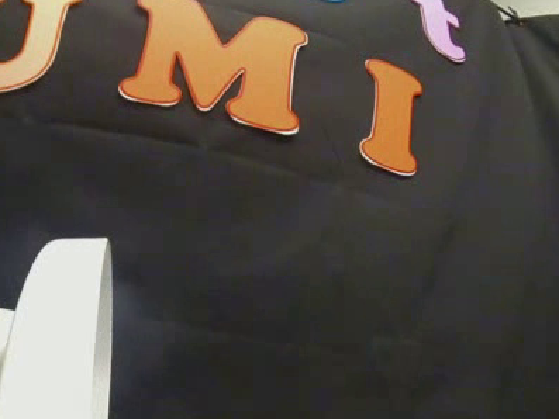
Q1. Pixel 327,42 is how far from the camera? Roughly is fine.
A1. 46 inches

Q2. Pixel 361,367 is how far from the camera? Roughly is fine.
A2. 46 inches

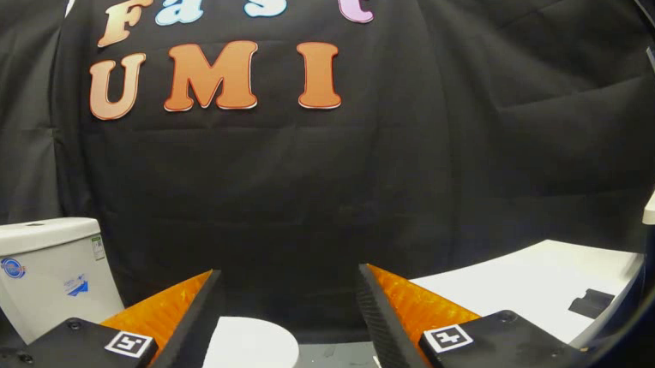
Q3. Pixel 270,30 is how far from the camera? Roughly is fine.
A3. 43 inches

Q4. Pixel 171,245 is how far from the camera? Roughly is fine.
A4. 45 inches

